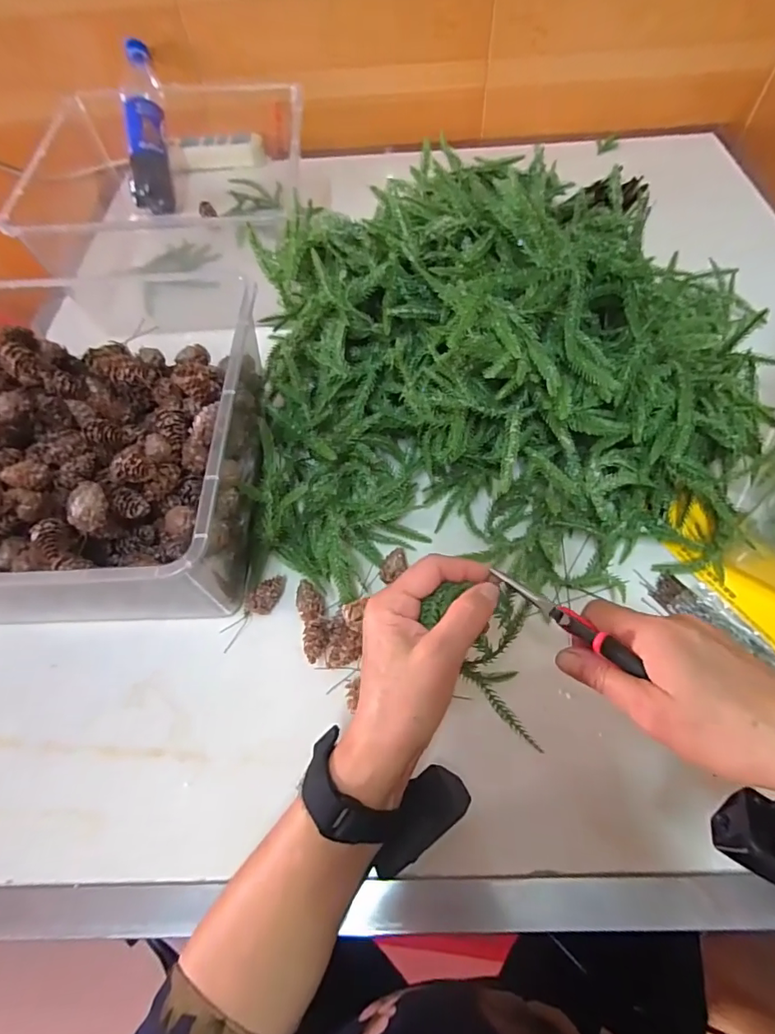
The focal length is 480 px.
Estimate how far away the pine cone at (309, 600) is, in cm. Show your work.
Endpoints: (307, 579), (307, 622)
Actual span ≈ 3.7 cm
Apparent span = 622 - 579 = 43 px
Depth = focal length · actual span / apparent span = 480 · 3.7 / 43 = 41.3 cm
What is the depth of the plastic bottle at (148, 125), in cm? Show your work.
Endpoints: (133, 37), (155, 215)
Actual span ≈ 27.0 cm
Apparent span = √((155 - 133)² + (215 - 37)²) = 179 px
Depth = focal length · actual span / apparent span = 480 · 27.0 / 179 = 72.4 cm
